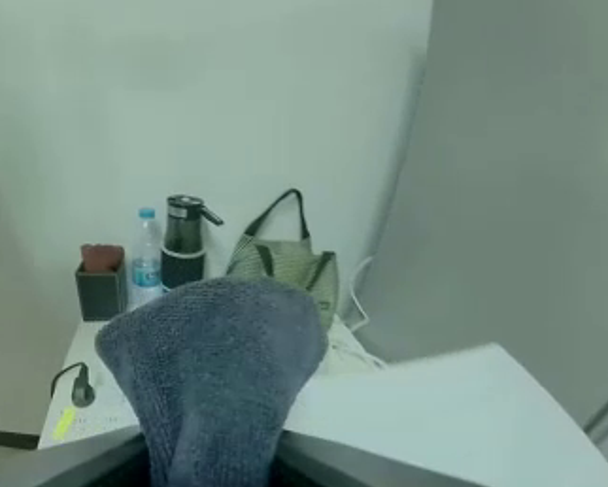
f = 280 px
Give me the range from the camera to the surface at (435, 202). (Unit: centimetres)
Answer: 52.8 centimetres.
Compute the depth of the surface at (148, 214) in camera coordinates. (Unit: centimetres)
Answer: 49.7 centimetres.
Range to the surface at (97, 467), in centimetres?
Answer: 4.7 centimetres.
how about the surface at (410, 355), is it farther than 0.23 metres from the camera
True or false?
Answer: True.
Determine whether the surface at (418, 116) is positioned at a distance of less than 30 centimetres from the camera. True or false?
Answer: False.
